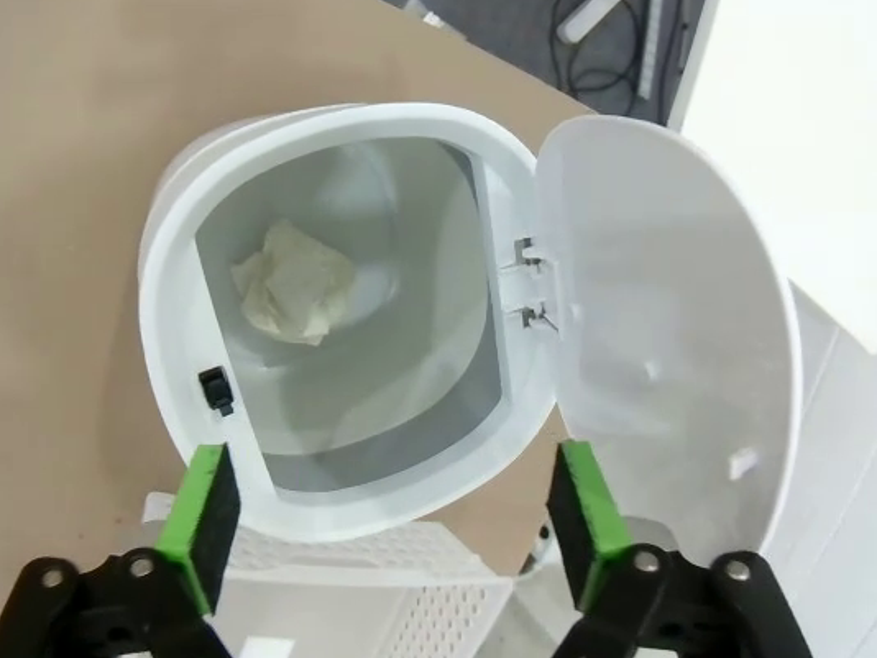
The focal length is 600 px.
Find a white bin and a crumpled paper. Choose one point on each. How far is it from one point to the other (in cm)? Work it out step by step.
White bin: pixel (179, 261), depth ≈ 14.4 cm
Crumpled paper: pixel (294, 283), depth ≈ 26.9 cm
Difference across the image ≈ 0.7 cm
Depth difference = 26.9 - 14.4 = 12.5 cm
Distance = √(difference across the image² + depth difference²) = √(0.7² + 12.5²) = 12.5 cm
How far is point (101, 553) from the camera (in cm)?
28.8
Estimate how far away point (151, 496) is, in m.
0.288
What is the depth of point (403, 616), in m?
0.381
